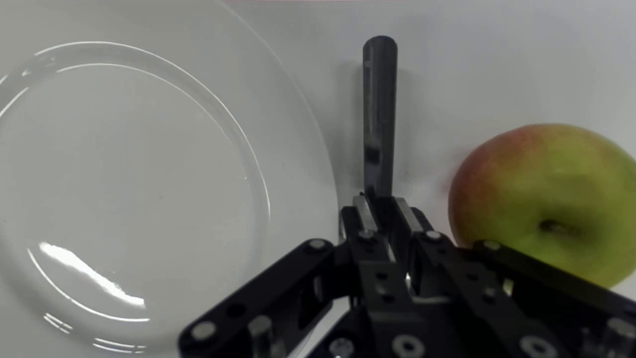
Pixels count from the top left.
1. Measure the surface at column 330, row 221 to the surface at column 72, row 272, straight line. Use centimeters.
16.5 cm
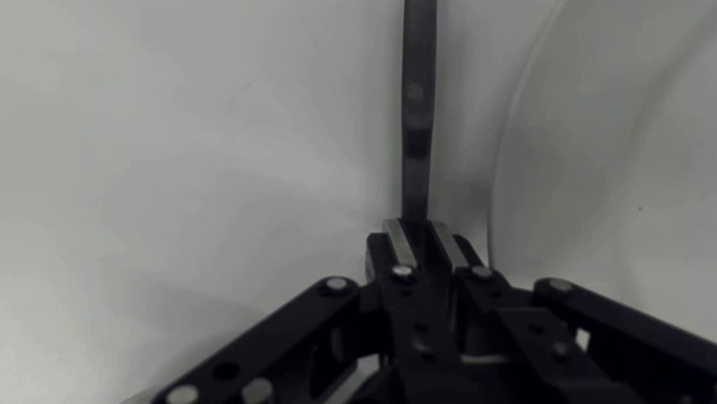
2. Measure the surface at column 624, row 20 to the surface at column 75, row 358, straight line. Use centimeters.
24.7 cm
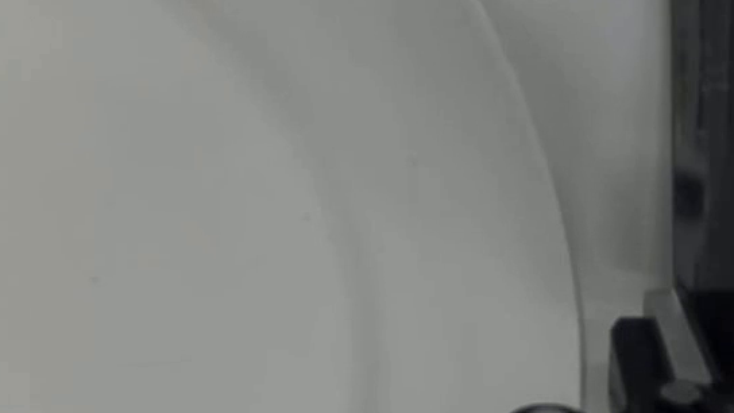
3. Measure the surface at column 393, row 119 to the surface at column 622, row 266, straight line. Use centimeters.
5.2 cm
